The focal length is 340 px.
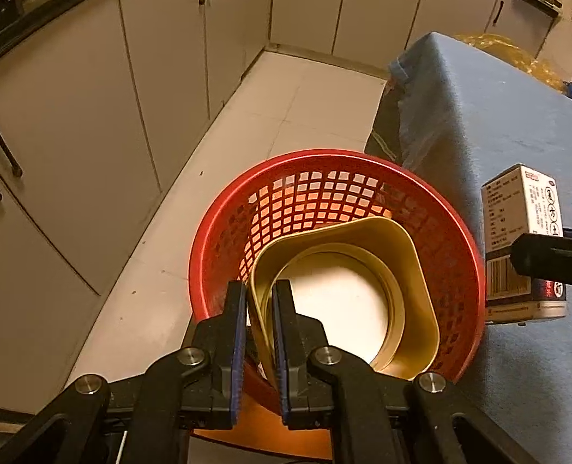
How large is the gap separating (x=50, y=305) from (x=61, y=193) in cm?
26.2

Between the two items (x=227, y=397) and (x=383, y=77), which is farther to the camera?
(x=383, y=77)

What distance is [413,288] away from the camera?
0.122 m

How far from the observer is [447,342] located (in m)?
0.210

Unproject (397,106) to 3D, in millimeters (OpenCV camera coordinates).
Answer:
(241, -260, 647)

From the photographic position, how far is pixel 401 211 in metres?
0.280

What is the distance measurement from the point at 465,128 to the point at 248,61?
136.1cm

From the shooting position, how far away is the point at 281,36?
5.213 feet

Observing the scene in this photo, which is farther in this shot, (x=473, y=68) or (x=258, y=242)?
(x=473, y=68)

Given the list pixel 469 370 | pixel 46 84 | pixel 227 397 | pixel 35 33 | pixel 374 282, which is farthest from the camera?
pixel 46 84

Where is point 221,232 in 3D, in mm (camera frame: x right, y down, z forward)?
(-45, 0, 232)

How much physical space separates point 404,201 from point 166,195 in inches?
38.03

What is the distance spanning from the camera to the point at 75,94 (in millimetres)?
488

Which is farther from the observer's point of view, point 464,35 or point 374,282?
point 464,35

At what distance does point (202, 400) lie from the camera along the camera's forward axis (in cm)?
7.0

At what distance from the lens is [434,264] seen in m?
0.261

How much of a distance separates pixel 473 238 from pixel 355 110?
135.8 cm

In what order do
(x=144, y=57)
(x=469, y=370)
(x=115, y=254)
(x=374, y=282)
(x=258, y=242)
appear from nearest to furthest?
1. (x=374, y=282)
2. (x=469, y=370)
3. (x=258, y=242)
4. (x=144, y=57)
5. (x=115, y=254)

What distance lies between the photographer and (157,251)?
99.4 centimetres

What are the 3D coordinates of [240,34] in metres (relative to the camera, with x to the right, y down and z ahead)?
(-0.179, -0.825, 1.221)

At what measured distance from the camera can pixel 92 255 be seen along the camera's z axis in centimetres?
73.3

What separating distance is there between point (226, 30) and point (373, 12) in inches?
31.04

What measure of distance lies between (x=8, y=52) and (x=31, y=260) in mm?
387
